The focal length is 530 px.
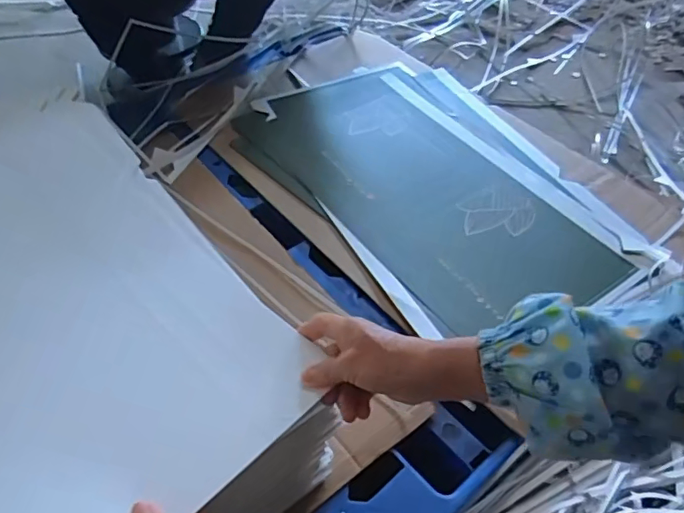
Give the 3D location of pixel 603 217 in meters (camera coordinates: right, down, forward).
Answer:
(0.455, -0.068, 0.929)

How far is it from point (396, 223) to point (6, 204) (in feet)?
1.821

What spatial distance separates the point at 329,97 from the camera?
3.794ft

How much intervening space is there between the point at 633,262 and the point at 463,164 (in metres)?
0.338

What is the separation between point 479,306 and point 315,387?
398 millimetres

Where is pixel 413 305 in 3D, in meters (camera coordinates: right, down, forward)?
(0.105, 0.072, 0.785)

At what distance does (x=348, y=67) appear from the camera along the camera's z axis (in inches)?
49.88

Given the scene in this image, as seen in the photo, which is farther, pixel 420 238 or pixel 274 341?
pixel 420 238

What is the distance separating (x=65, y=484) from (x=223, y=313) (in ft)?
0.675

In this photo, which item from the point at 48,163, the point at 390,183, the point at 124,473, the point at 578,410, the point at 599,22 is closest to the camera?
the point at 578,410

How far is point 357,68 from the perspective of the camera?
4.099ft

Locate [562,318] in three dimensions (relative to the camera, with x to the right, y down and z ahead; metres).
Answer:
(0.155, 0.044, 0.373)

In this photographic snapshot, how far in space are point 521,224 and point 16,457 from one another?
2.552 ft

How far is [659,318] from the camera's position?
339 mm

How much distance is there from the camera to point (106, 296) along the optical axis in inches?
22.14

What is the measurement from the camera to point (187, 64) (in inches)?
52.79

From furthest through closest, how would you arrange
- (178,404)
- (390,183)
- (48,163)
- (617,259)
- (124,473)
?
(390,183)
(617,259)
(48,163)
(178,404)
(124,473)

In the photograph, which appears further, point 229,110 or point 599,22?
point 599,22

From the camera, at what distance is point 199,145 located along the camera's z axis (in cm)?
104.1

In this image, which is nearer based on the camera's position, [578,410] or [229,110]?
[578,410]

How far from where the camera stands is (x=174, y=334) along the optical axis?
21.11 inches

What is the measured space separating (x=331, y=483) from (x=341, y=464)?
24 millimetres

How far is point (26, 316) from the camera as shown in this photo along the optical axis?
0.530 metres
